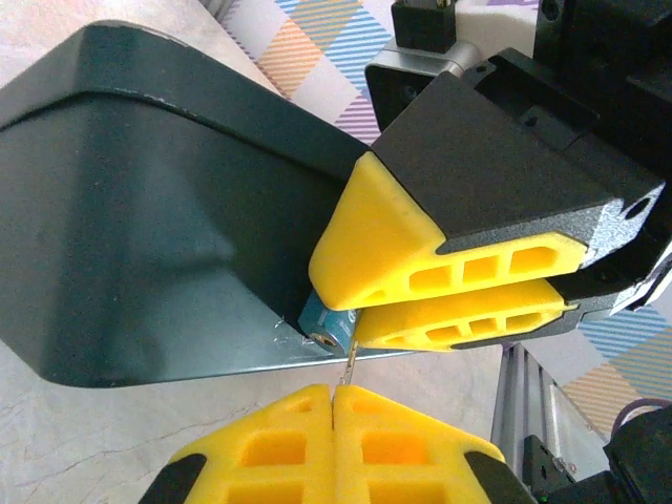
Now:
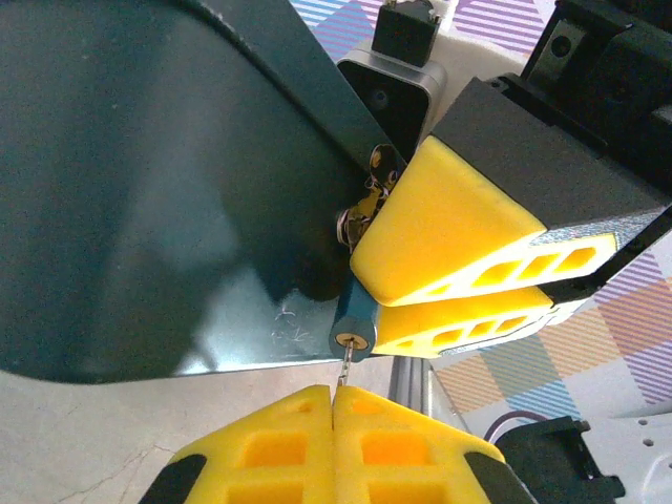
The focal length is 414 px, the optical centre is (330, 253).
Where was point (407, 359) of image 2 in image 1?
[520, 371]
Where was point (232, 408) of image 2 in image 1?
hidden
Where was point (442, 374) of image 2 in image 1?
[569, 389]
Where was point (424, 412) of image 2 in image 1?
[547, 424]
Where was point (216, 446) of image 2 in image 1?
on the gripper
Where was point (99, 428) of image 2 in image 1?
[212, 385]
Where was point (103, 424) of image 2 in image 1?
[215, 383]
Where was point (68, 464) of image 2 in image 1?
[192, 405]
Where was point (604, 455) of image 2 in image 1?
out of view
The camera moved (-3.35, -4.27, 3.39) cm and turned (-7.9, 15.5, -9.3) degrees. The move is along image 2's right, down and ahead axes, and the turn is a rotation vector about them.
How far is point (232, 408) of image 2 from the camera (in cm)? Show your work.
Same point in image 1: hidden, so can't triangulate
Depth ≈ 22.4 cm
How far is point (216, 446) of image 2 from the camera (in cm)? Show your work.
Same point in image 1: it moves with the camera, so can't triangulate
Depth ≈ 6.6 cm
